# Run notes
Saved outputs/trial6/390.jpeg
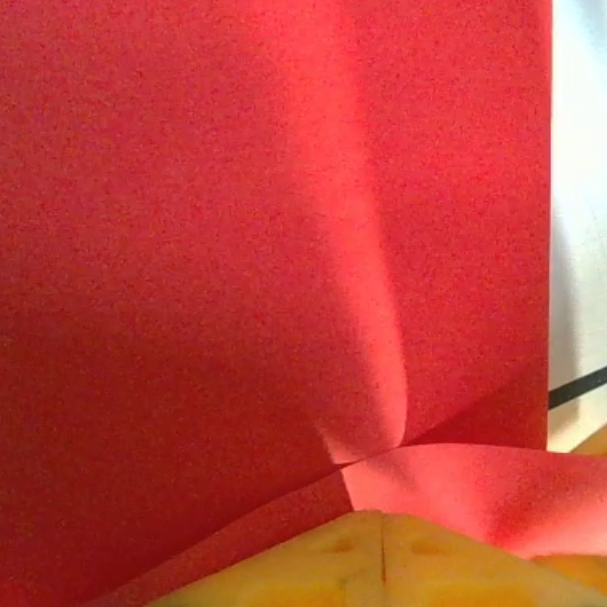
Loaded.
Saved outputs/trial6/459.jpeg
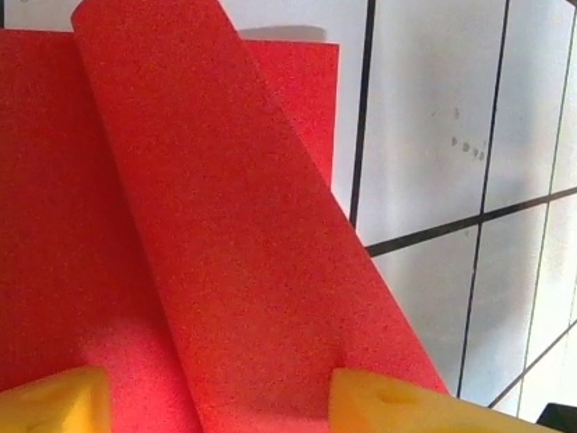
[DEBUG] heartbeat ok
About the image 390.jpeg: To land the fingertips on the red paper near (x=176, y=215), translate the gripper 2.2 centimetres to the left, 5.1 centimetres up and 0.2 centimetres back.
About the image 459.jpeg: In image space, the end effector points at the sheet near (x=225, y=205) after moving up.
